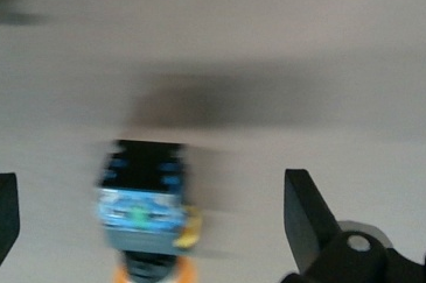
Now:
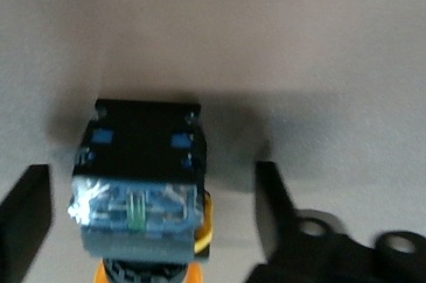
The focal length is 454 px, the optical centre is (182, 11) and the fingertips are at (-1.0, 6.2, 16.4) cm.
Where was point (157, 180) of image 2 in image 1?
[152, 192]
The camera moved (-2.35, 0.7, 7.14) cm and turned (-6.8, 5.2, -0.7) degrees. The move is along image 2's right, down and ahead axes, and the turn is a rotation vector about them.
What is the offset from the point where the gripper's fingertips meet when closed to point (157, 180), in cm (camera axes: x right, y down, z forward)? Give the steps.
Match in image 1: (152, 192)
Lens distortion: small
Without the rotation = (152, 192) rotated by (6.8, -5.2, 0.7) degrees = (110, 133)
Disparity in x = 110 - 157 = -47 px
Pixels from centre = 110 - 182 = -72 px
Depth = (focal length * move right - pixels from centre * move ahead) / disparity = (454 * (-2.35) - (-72) * 7.14) / (-47) = (-1066.9 - (-514.08)) / (-47) = -552.82 / (-47) = 11.8 cm
Right of the camera = (x - centre x) * depth / focal length = (157 - 182) * 11.8 / 454 = -0.6 cm
Down from the camera = (y - centre y) * depth / focal length = (180 - 11) * 11.8 / 454 = 4.4 cm
Offset = (right, down, depth) - fingertips = (-0.6, 4.4, 11.8) - (-1.0, 6.2, 16.4) = (0.4, -1.8, -4.6) cm
Between the fingers? no
